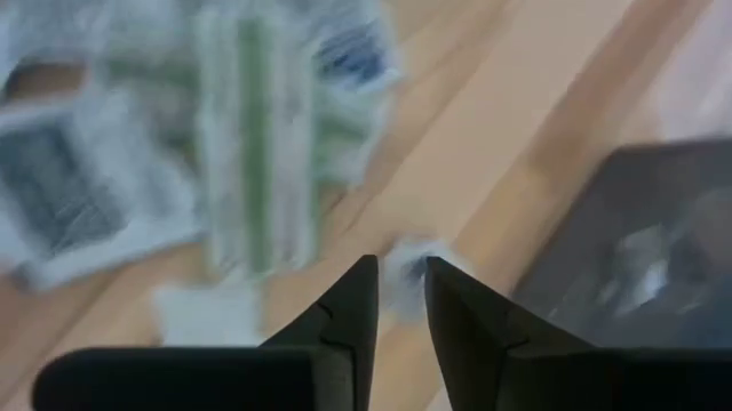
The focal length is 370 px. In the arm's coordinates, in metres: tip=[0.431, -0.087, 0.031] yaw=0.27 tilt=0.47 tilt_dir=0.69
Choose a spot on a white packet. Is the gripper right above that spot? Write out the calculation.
White packet: pixel (97, 195)
Going straight down, the gripper lands at: (355, 240)
Error right in the image ~ -0.079 m
Error up in the image ~ 0.022 m
Image right, in the arm's axes = (cos(yaw), sin(yaw)) = (cos(0.27), sin(0.27)) = (0.964, 0.267)
Image up, in the arm's axes = (-sin(yaw), cos(yaw)) = (-0.267, 0.964)
Move = error right * image right + error up * image up = -0.079 * (0.964, 0.267) + 0.022 * (-0.267, 0.964) = (-0.082, 0.000) m
New position = tip + move = (0.431, -0.087) + (-0.082, 0.000) = (0.349, -0.087) m
Length of the move = sqrt((-0.082)**2 + 0.000**2) = 0.082 m
Lined up (within 0.02 m)? 0.082 >= 0.02, so no
